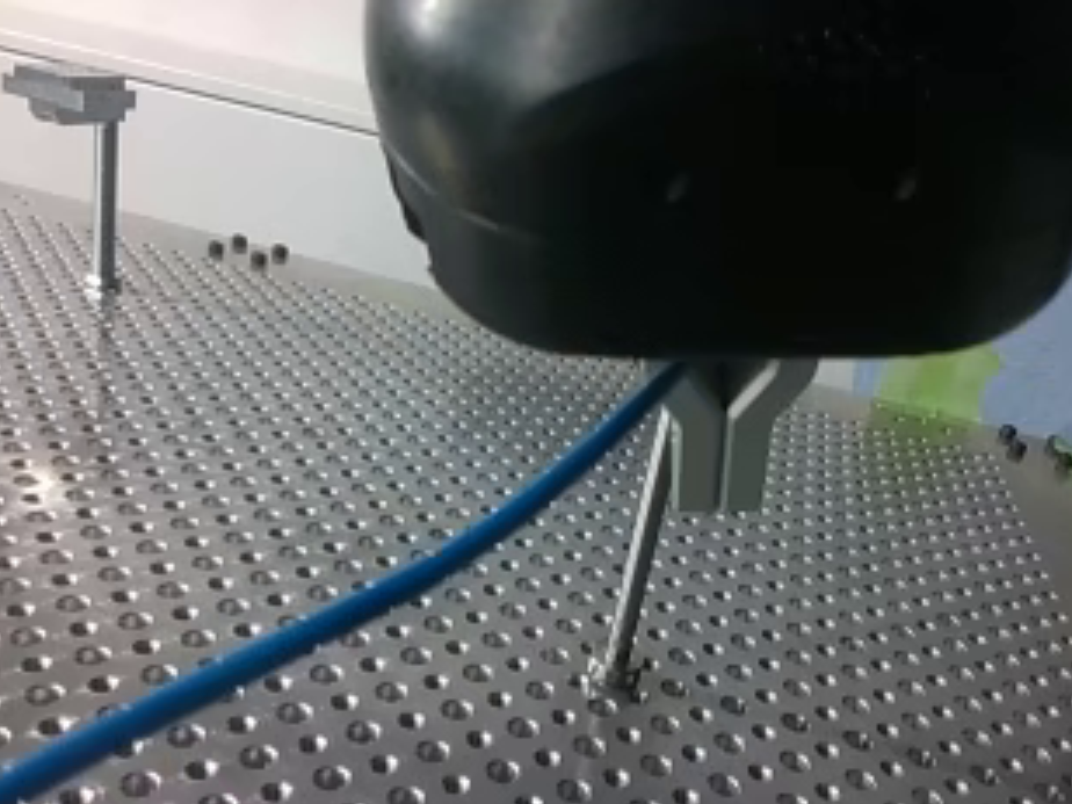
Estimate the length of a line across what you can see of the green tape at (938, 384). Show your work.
Real size: about 7.3 cm
Edge pixels: (878, 382), (986, 382)
Size in pixels = 986 - 878 = 108 px
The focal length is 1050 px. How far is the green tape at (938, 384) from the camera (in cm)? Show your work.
Depth = focal length * real size / size in pixels = 1050 * 7.3 / 108 = 71.0 cm
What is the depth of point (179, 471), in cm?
40.8
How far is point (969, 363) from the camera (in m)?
0.708
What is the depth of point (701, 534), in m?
0.451
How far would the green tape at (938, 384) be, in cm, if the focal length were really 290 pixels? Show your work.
Depth = focal length * real size / size in pixels = 290 * 7.3 / 108 = 19.6 cm
